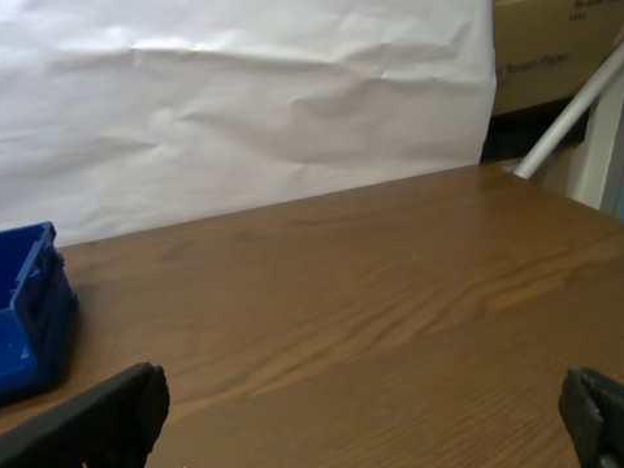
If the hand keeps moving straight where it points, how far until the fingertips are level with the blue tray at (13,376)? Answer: It's 0.141m.
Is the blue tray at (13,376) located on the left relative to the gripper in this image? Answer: yes
